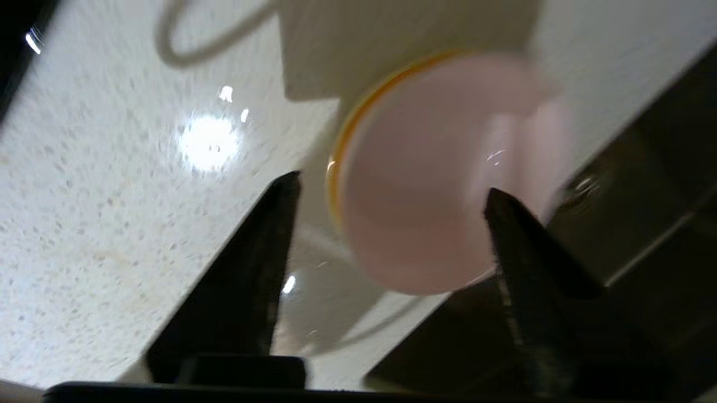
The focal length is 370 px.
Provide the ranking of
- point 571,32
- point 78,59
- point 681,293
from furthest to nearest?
point 681,293 > point 571,32 > point 78,59

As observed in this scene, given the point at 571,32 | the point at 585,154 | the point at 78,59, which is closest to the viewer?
the point at 78,59

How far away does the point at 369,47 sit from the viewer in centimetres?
18.9

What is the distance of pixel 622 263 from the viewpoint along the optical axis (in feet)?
2.19

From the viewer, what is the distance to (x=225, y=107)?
0.19 meters

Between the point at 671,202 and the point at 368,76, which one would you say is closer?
the point at 368,76

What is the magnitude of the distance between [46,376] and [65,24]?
23.4cm

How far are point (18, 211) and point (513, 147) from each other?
0.27 m

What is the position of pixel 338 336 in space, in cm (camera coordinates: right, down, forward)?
(-1.7, 10.3, 28.7)

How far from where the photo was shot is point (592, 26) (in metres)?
0.21

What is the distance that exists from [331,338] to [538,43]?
0.25m

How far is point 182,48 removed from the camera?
0.566 ft

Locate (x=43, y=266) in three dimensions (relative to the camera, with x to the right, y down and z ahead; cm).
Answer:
(-18.5, 3.5, 21.0)

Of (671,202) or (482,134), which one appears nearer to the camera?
(482,134)

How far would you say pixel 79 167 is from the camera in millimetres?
188

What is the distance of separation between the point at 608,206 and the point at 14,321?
73.7cm

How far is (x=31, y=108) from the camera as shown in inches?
6.76

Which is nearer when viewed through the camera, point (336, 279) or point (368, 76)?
point (368, 76)

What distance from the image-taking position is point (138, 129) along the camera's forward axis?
185mm

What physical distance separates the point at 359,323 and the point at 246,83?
0.19 meters

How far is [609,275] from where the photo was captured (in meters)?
0.68

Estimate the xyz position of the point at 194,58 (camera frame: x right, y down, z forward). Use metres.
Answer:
(-0.080, -0.072, 0.176)

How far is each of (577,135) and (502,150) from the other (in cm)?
8.3
